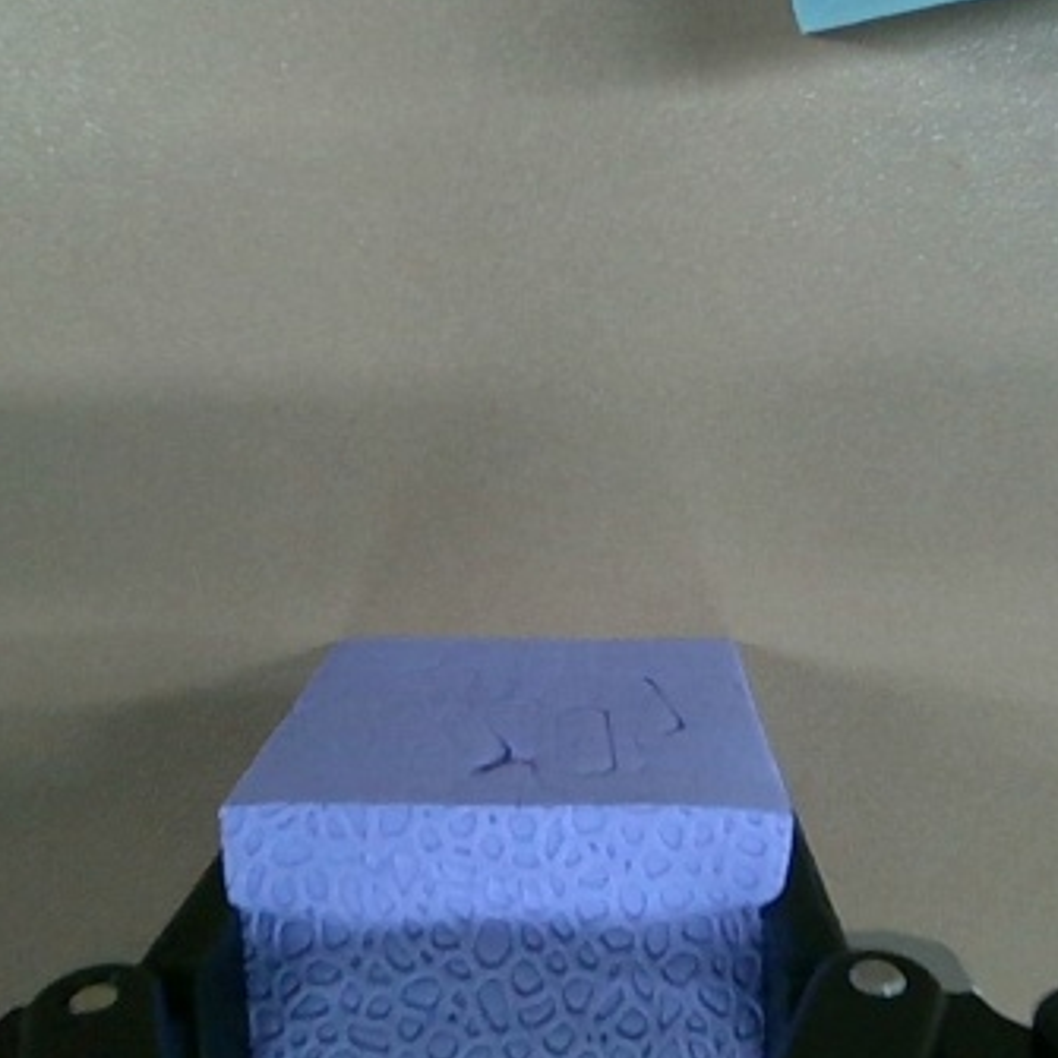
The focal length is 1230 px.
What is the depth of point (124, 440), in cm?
18.2
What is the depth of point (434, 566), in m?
0.18
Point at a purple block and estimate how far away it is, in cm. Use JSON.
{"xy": [510, 847], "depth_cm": 12.6}
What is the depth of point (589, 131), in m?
0.17
